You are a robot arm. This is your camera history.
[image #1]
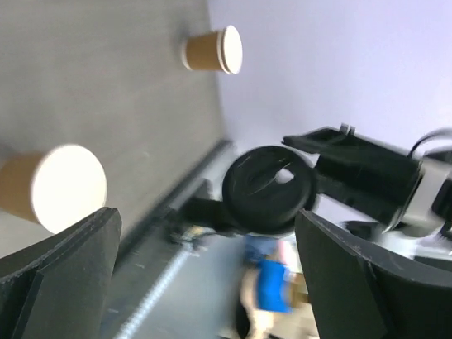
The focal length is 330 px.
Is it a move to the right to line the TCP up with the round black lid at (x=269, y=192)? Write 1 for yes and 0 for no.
1
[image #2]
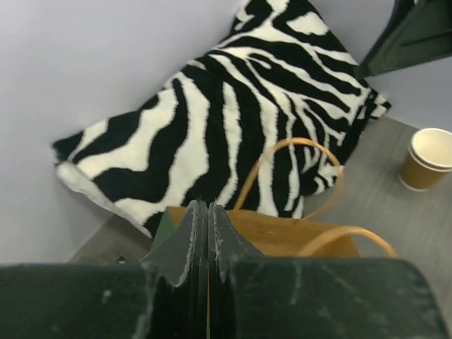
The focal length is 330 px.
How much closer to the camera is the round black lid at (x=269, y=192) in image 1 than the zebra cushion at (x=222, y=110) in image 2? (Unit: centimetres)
19.9
